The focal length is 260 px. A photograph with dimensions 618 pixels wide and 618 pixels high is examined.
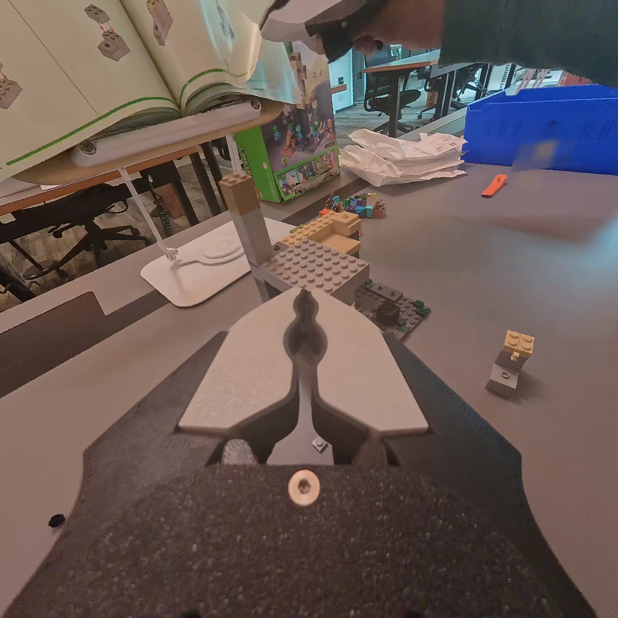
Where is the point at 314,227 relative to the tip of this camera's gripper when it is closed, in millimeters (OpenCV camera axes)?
(6, -60, 76)

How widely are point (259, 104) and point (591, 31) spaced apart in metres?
0.31

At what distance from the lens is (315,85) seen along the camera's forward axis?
0.48 metres

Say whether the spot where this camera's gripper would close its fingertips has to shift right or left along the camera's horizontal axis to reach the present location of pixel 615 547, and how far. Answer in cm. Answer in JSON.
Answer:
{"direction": "right", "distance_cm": 15.8}

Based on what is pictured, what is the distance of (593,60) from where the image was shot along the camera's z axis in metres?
0.22

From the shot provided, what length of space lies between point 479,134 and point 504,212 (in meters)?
0.23

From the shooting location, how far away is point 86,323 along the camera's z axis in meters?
0.33

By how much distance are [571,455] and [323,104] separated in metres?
0.62

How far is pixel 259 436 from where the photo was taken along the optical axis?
0.221 ft

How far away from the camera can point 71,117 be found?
0.722ft

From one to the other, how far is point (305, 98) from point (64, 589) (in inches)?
24.05

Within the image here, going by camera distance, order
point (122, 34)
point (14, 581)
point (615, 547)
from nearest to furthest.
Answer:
point (615, 547) < point (14, 581) < point (122, 34)

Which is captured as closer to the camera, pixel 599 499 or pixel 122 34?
pixel 599 499

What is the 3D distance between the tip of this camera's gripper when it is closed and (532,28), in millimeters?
316

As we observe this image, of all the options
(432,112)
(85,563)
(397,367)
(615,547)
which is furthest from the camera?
(432,112)

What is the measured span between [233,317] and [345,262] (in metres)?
0.17

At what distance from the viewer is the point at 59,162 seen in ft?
0.79

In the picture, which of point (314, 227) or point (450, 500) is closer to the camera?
point (450, 500)

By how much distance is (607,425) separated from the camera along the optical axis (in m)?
0.17

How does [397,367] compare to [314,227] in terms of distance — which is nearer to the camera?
[397,367]

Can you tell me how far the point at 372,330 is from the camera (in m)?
0.10

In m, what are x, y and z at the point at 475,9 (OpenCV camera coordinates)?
(0.149, -0.269, 0.232)

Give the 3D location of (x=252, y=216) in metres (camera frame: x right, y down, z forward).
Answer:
(-0.037, -0.062, 0.172)

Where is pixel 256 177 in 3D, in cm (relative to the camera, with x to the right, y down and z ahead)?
(-10.5, -26.2, 51.8)

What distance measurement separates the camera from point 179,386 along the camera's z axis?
7.3cm

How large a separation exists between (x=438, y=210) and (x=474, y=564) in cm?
46.0

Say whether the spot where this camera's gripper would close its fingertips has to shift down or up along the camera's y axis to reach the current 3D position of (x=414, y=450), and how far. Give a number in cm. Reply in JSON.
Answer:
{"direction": "down", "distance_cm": 4.2}
